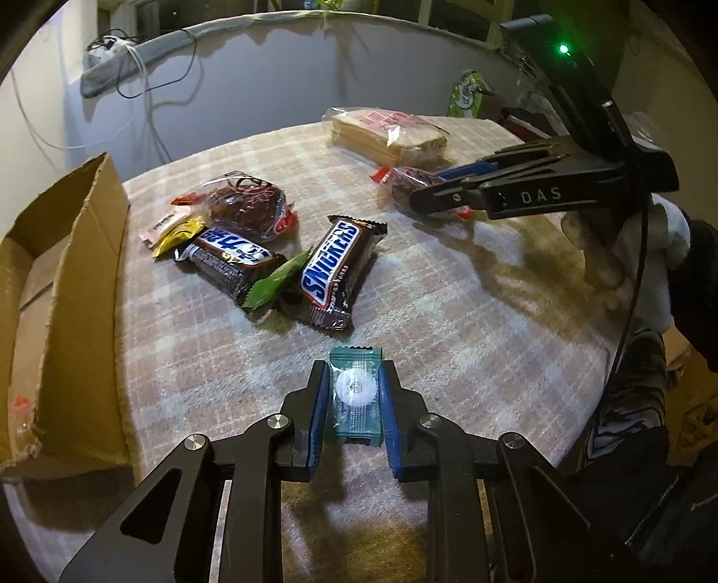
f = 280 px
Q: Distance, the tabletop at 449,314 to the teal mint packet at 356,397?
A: 7.4 centimeters
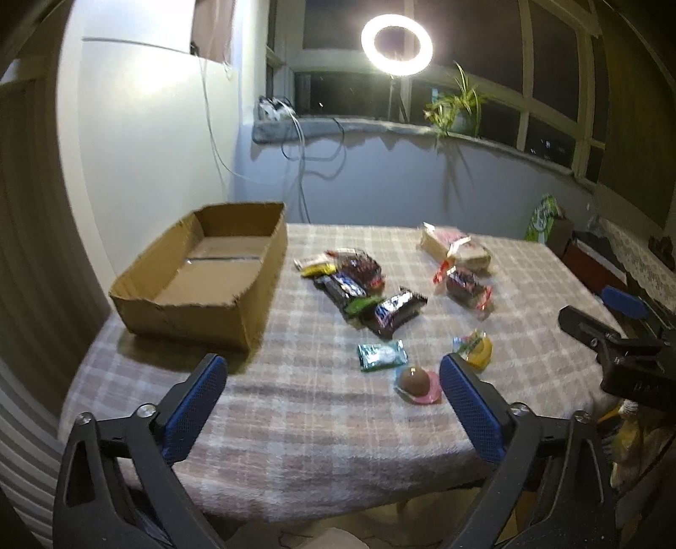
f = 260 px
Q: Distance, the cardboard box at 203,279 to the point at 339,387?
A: 23.9 centimeters
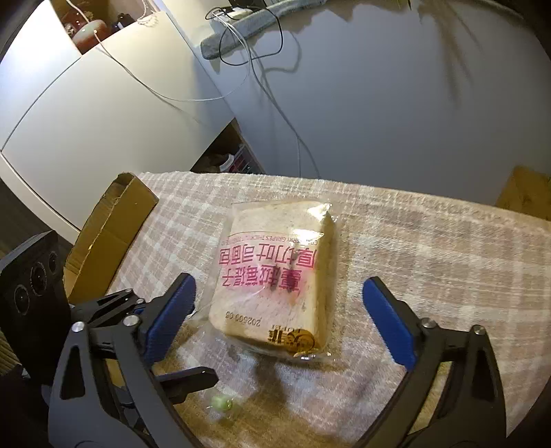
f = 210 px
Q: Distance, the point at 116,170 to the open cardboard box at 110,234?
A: 27.7 centimeters
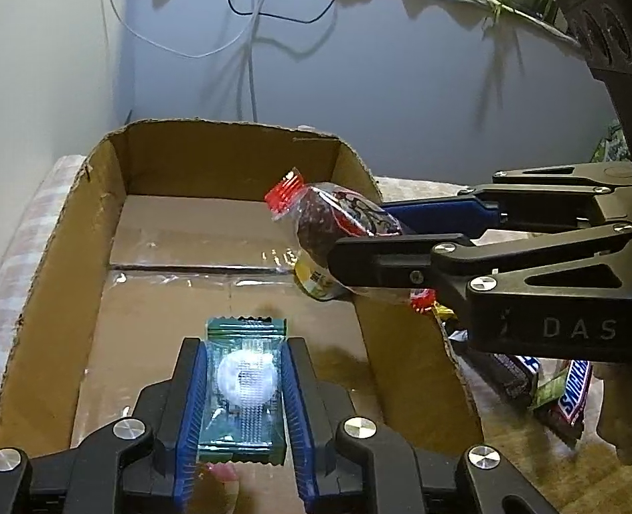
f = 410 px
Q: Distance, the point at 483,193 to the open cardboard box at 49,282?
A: 19.1 centimeters
